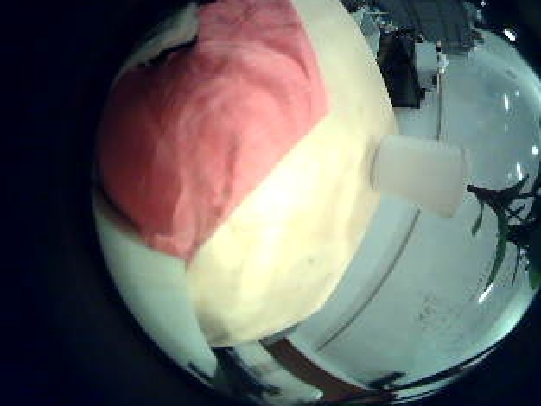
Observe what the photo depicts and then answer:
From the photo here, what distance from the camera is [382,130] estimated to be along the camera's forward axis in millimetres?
187

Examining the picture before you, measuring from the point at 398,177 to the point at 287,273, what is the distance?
0.286 m

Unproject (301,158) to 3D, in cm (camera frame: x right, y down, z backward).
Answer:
(3.3, -5.1, -13.9)

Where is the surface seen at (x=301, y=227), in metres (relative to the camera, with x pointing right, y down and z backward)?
(0.043, 0.036, -0.187)

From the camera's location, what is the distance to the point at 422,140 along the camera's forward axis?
0.386 ft

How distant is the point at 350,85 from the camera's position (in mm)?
112

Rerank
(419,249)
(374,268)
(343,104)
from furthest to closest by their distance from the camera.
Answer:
(374,268) → (419,249) → (343,104)

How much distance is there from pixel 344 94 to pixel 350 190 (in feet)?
0.563

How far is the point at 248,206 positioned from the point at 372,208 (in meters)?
0.369

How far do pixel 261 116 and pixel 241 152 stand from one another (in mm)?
25

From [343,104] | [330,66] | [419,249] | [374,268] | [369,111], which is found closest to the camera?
[330,66]

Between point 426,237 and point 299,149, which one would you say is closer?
point 299,149

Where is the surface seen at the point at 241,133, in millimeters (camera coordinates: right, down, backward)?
(-19, -38, -71)

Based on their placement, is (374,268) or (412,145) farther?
(374,268)

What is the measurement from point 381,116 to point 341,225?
0.265m

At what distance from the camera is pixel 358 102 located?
131mm

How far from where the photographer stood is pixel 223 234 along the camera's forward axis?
0.139m

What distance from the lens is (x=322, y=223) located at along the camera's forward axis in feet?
0.687

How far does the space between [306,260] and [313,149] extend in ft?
0.641

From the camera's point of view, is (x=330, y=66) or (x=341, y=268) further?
(x=341, y=268)

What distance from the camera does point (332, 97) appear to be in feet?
0.376

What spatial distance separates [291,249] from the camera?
197 mm

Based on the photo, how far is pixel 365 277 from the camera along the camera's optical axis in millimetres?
676
